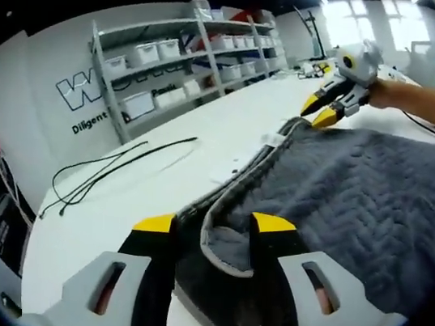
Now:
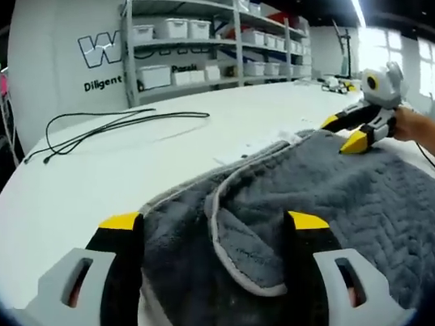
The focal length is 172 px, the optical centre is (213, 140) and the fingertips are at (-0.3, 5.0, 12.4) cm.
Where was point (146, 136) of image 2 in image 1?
[145, 170]
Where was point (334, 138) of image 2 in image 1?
[313, 130]
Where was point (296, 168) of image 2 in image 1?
[280, 173]
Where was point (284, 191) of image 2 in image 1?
[272, 196]
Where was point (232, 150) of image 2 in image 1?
[224, 165]
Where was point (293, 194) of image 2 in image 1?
[279, 194]
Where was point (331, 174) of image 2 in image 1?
[311, 169]
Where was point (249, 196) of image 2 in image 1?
[243, 207]
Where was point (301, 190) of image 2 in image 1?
[287, 191]
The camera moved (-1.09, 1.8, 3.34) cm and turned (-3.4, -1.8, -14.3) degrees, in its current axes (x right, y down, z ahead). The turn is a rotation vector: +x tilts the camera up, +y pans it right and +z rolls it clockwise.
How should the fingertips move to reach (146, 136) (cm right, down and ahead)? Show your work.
Match in image 1: (145, 170)
Lens distortion: small
With the camera's turn undone = (145, 170) rotated by (3.4, 1.8, 14.3) degrees = (148, 143)
Parallax in y = 143 - 136 = 7 px, too small to triangulate
Estimated depth ~ 34.2 cm
Right of the camera ~ -14.0 cm
Down from the camera ~ -0.8 cm
Offset = (right, down, depth) - fingertips = (-14.0, -0.8, 34.2) - (-0.3, 5.0, 12.4) = (-13.7, -5.8, 21.8) cm
Between the fingers? no
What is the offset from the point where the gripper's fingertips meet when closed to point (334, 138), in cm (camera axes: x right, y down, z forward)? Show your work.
Match in image 1: (313, 130)
Lens distortion: too large to triangulate
Estimated depth ~ 21.9 cm
Right of the camera ~ 19.0 cm
Down from the camera ~ -0.2 cm
Offset = (right, down, depth) - fingertips = (19.0, -0.2, 21.9) - (-0.3, 5.0, 12.4) = (19.3, -5.2, 9.5) cm
Between the fingers? no
